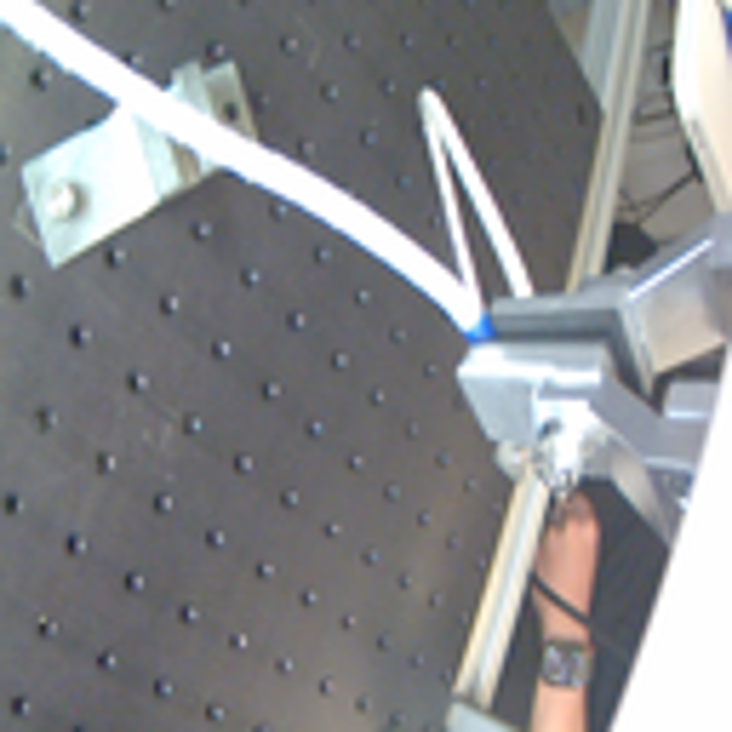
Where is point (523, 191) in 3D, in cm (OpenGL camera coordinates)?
(9.4, 7.8, -34.2)

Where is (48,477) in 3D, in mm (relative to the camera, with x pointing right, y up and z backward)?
(-108, -28, -191)

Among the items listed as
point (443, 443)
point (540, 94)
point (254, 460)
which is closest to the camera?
point (254, 460)

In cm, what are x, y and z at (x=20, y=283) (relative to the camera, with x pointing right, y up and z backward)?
(-12.0, 2.3, -19.0)

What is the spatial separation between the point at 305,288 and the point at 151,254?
6.8cm

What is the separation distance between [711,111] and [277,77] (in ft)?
1.59

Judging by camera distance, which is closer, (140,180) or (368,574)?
(140,180)

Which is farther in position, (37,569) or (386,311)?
(386,311)

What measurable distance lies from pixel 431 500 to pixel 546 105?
19.8 centimetres

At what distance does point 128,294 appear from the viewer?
0.681 feet

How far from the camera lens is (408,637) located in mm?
295

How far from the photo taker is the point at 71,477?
0.644 feet

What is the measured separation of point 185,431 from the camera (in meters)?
0.22

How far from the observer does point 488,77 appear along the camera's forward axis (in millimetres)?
322

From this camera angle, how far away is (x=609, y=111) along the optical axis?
1.364 feet

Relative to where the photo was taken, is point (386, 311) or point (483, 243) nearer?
point (386, 311)

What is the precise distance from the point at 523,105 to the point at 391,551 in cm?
20.8

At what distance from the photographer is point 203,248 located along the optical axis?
0.23 meters

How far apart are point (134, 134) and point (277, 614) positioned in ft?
0.51

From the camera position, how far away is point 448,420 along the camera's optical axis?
30.6 centimetres

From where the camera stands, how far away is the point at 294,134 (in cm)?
24.8

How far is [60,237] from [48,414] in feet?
0.15

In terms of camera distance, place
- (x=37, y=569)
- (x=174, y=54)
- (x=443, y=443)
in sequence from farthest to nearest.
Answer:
(x=443, y=443) > (x=174, y=54) > (x=37, y=569)
